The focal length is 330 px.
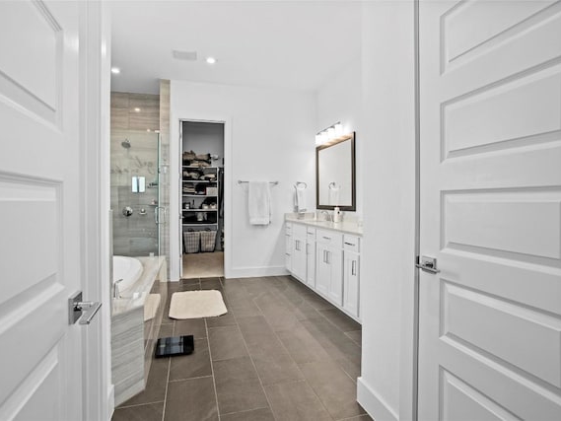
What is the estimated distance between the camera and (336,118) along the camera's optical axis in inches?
175

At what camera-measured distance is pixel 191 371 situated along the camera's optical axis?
211 centimetres

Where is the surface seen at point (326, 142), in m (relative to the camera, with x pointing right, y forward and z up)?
(0.64, 4.66, 0.95)

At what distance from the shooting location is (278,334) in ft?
8.90

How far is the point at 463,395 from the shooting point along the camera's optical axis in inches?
45.6

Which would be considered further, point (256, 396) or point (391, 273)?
point (256, 396)

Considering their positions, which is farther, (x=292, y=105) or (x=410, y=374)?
(x=292, y=105)

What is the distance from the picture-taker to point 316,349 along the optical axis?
245 cm

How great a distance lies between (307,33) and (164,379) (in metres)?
3.20

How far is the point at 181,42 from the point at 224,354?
9.99ft

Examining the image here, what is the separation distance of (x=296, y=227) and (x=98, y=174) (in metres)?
3.40

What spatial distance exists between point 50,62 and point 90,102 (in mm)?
342

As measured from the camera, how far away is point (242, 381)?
2005mm

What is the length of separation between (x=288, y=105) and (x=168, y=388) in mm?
4056

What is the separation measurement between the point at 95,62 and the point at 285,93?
4.14 metres

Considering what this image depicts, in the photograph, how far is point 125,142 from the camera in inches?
140

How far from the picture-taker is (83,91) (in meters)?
0.95

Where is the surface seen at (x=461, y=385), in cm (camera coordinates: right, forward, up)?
(63, 117, -61)

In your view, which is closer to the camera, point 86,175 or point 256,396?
point 86,175

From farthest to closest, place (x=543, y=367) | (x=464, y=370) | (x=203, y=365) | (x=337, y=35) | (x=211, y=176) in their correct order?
1. (x=211, y=176)
2. (x=337, y=35)
3. (x=203, y=365)
4. (x=464, y=370)
5. (x=543, y=367)

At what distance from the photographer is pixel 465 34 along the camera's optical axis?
114cm

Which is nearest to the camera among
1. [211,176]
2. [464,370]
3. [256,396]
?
[464,370]

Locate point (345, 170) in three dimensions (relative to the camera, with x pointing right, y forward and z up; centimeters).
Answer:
(81, 415, 50)
